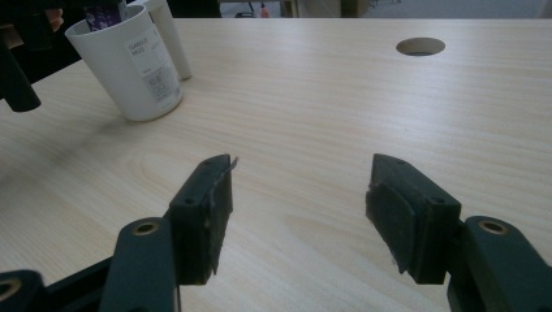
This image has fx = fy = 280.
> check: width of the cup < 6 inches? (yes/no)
Yes.
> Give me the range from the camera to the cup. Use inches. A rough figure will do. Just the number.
10
